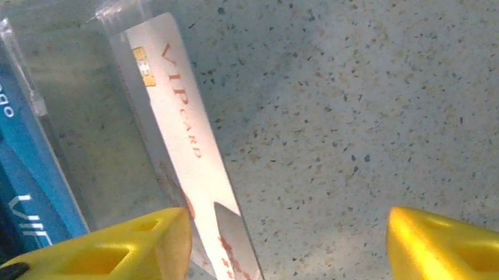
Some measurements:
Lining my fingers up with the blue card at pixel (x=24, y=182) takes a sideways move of 7.4 centimetres left.
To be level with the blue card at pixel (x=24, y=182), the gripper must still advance 0.9 centimetres.
